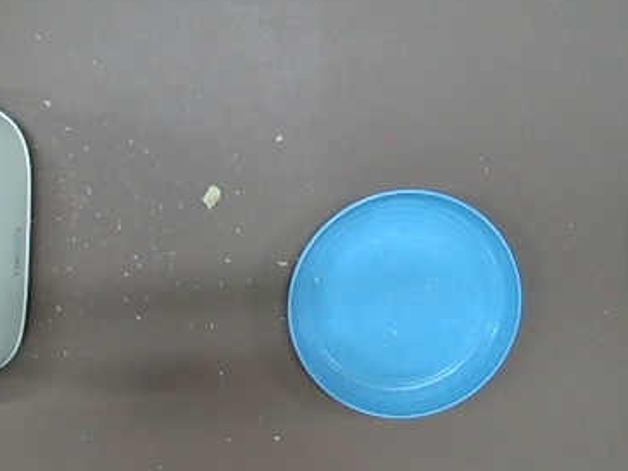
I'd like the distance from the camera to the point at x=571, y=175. Approximately 60.2 cm
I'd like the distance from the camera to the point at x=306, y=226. Approximately 58.0 cm
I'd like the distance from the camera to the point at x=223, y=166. Approximately 56.4 cm
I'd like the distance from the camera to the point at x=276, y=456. Approximately 60.5 cm
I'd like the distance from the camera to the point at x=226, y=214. Approximately 57.0 cm
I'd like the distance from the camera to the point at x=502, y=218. Approximately 60.0 cm
